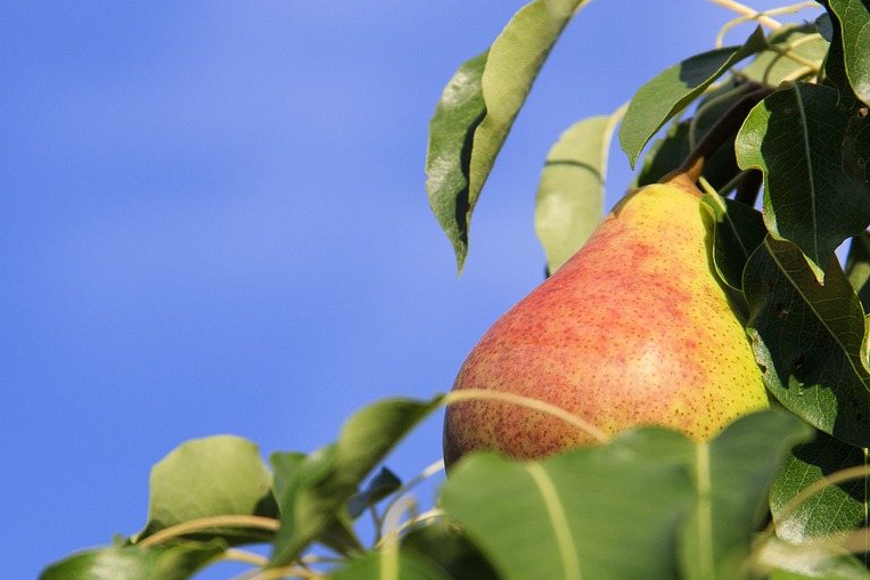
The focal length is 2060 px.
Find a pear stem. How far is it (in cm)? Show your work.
Location: (720, 135)
Edges: (674, 177), (762, 88)
Size in pixels = sqrt((762 - 674)^2 + (177 - 88)^2) = 125 px
True size ≈ 3.1 cm
Distance = focal length * true size / size in pixels = 2060 * 3.1 / 125 = 51.1 cm
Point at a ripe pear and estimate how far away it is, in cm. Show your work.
Location: (615, 340)
Edges: (443, 454), (714, 276)
Size in pixels = sqrt((714 - 443)^2 + (454 - 276)^2) = 324 px
True size ≈ 7.1 cm
Distance = focal length * true size / size in pixels = 2060 * 7.1 / 324 = 45.1 cm
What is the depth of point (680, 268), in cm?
47.0
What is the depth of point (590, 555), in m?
0.294
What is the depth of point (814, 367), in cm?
45.0
